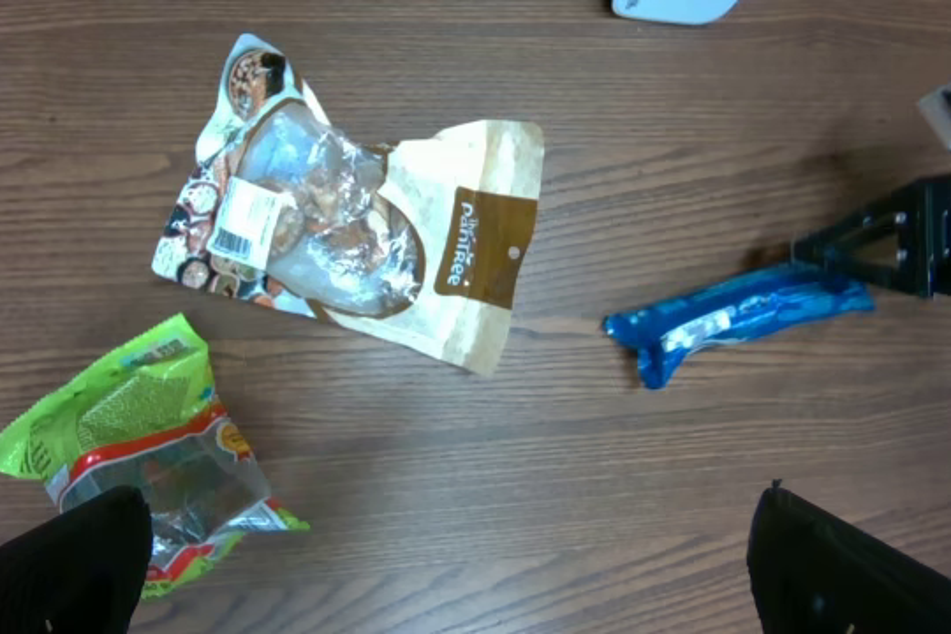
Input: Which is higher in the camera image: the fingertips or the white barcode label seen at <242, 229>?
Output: the white barcode label seen at <242, 229>
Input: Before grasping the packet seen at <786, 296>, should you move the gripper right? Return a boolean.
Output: true
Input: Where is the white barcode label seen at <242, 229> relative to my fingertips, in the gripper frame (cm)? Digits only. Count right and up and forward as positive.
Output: [-12.0, -3.0, 25.9]
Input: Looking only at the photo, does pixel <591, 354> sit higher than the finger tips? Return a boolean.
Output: true
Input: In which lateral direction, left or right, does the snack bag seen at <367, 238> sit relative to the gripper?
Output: left
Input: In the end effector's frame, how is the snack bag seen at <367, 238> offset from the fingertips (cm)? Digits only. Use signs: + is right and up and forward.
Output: [-4.7, -4.0, 27.0]
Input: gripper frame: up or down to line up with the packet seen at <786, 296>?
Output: down
